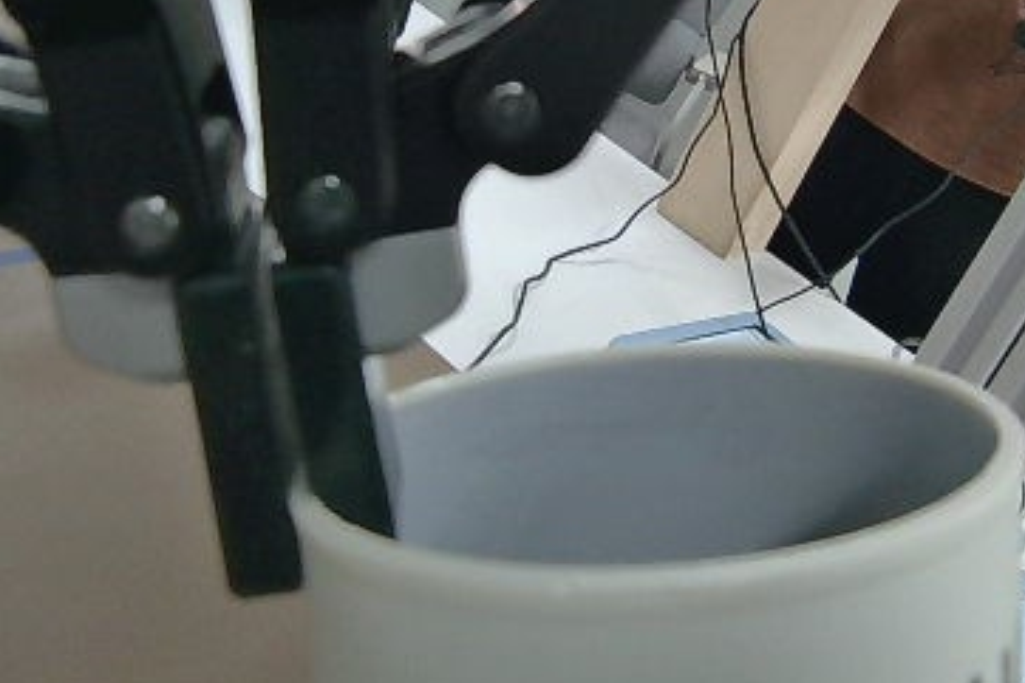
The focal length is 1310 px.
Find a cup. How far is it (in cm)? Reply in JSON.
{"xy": [686, 613], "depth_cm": 11.9}
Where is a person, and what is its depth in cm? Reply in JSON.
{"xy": [975, 63], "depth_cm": 156.0}
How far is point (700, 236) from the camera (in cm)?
132.0
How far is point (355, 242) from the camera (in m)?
0.13
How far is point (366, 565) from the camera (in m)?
0.13
